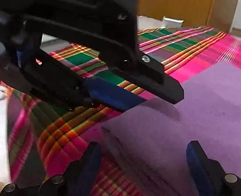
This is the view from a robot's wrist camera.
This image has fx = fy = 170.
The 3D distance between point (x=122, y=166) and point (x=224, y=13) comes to 132.9 cm.
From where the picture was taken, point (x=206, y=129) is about 13.1 cm away.
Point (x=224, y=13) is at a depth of 99.3 cm.
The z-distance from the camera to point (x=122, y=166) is 12.3 cm.
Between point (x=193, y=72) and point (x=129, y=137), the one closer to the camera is point (x=129, y=137).
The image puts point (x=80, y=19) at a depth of 7.9 cm.
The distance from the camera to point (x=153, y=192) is 10.4 cm.
